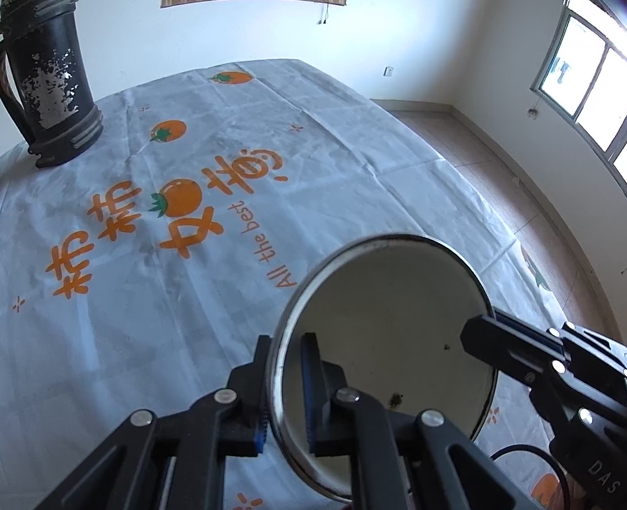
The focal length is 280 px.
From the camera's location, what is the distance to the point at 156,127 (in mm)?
323

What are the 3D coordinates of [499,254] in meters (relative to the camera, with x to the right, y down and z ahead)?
(0.242, -0.005, 0.299)

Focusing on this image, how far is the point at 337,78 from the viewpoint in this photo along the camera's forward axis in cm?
184.7

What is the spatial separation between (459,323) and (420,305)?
0.02 meters

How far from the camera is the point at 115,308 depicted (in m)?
0.18

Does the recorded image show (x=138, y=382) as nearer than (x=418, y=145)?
Yes

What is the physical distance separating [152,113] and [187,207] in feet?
0.81

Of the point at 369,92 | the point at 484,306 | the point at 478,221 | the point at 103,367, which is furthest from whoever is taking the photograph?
the point at 369,92

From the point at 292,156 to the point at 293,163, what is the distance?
12 millimetres

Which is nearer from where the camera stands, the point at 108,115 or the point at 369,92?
the point at 108,115

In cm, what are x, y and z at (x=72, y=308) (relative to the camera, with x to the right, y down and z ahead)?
(-20.7, 4.3, 16.7)

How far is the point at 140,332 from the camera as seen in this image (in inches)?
6.84

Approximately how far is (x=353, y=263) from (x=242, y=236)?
0.15 metres

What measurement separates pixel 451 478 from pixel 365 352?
8.2 cm

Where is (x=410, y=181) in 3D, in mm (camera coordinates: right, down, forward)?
(127, -96, 336)

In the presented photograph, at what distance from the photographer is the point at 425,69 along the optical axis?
6.930 feet

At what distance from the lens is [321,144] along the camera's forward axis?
34.4 cm

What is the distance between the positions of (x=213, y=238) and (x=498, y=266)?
32.4 centimetres

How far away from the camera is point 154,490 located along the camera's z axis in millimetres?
42

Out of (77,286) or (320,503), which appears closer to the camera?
(320,503)

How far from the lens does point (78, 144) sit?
0.26m

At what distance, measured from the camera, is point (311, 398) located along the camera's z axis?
0.08 metres

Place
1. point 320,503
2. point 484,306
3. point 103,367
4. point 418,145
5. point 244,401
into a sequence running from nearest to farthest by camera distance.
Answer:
point 244,401, point 484,306, point 320,503, point 103,367, point 418,145
